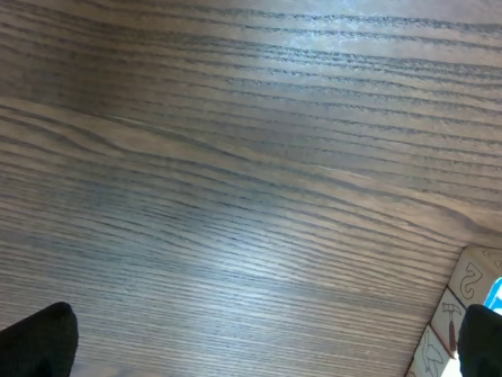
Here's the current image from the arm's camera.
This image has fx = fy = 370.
Along the gripper's pointing direction, how far is the fingertip plane from the whitish block at (453, 306)? Tell me briefly.
About 0.098m, forward only.
Tell me the along-axis distance from the gripper's tips to the lettered block at (494, 283). Tell me briefly.
Still 0.081m.
Compared with the jaws, is the lettered block at (494, 283) on the left or the right? Tell me briefly.
Right, I think.
